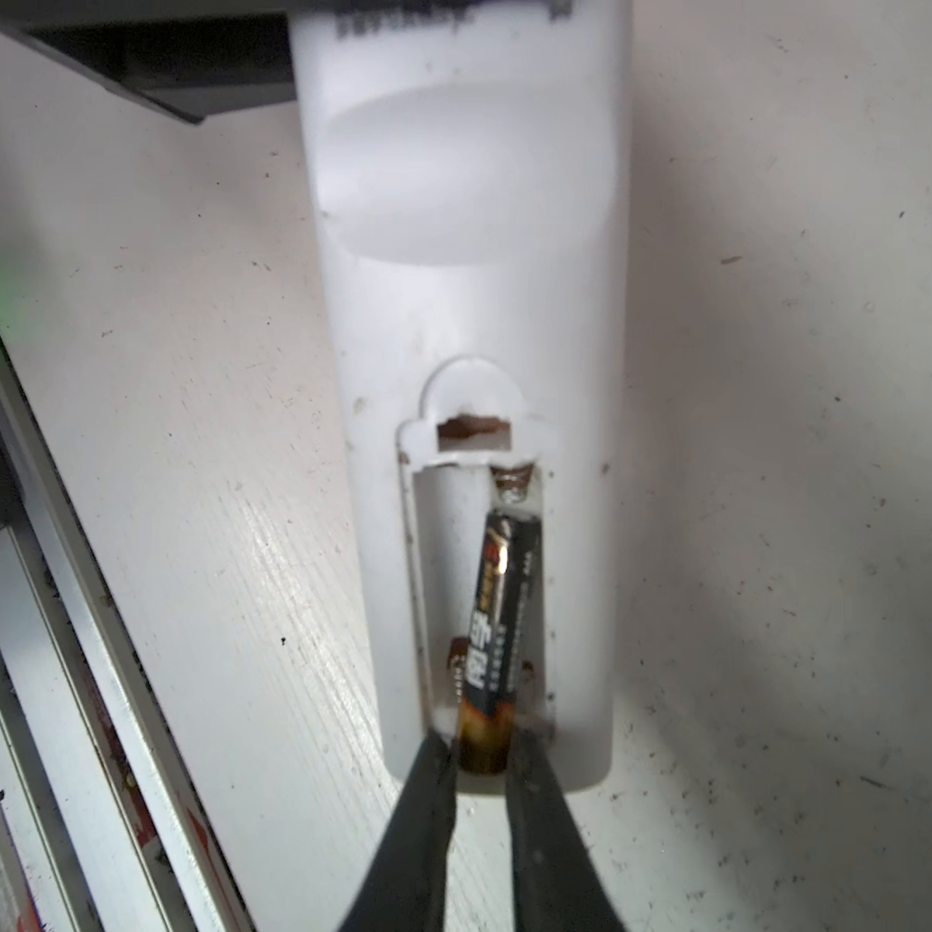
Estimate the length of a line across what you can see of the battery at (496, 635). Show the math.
Real size ≈ 4.4 cm
Endpoints: (476, 772), (515, 513)
Size in the image = √((515 - 476)² + (772 - 513)²) = 262 px
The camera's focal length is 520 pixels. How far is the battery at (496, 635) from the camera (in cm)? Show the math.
Distance from the camera = focal length · real size / size in the image = 520 · 4.4 / 262 = 8.7 cm
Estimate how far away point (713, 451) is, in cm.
20.4
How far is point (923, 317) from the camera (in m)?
0.208
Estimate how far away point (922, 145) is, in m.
0.223
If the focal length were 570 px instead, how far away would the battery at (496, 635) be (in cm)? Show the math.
Distance from the camera = focal length · real size / size in the image = 570 · 4.4 / 262 = 9.6 cm
